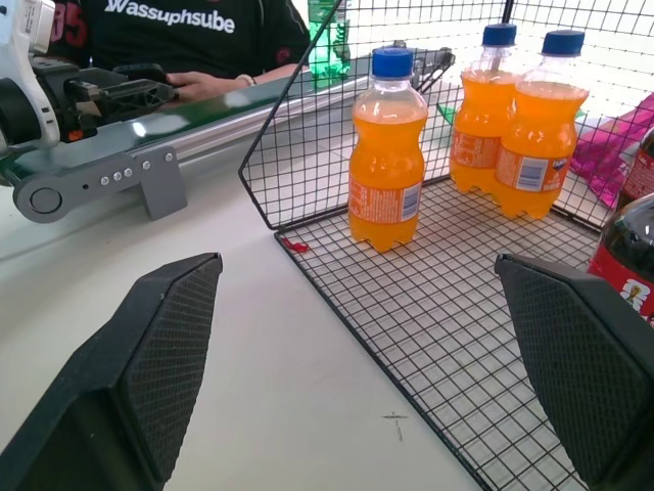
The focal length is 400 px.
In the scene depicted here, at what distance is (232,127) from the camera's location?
449 mm

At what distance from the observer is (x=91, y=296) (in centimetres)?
32.8

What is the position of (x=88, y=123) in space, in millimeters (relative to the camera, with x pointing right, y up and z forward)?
(-212, 109, 364)

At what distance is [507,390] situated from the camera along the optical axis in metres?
0.248

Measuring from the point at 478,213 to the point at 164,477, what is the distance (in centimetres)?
39.1

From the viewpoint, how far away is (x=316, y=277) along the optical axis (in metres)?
0.335

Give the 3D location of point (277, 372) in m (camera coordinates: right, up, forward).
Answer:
(-0.029, -0.084, 0.262)

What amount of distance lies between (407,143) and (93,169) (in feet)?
0.880

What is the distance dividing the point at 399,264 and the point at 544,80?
188 mm

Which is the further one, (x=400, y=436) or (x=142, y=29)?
(x=142, y=29)

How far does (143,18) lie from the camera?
0.800 meters

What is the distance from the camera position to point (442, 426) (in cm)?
23.0

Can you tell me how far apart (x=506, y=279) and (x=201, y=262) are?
7.1cm

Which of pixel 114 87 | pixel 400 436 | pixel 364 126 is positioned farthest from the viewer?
pixel 114 87

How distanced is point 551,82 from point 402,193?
0.149 m

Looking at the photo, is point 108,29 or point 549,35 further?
point 108,29

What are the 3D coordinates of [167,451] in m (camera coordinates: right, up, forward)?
(-0.026, -0.035, 0.067)

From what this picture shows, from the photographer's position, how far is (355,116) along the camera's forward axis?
1.024 feet

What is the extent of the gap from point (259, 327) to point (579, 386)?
24.4 centimetres

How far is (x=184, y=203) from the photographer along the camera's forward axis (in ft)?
1.423

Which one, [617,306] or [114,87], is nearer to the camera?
[617,306]

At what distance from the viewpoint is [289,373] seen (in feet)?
0.857

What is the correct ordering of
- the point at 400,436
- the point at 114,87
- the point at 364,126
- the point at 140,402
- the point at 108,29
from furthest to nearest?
the point at 108,29 → the point at 114,87 → the point at 364,126 → the point at 400,436 → the point at 140,402
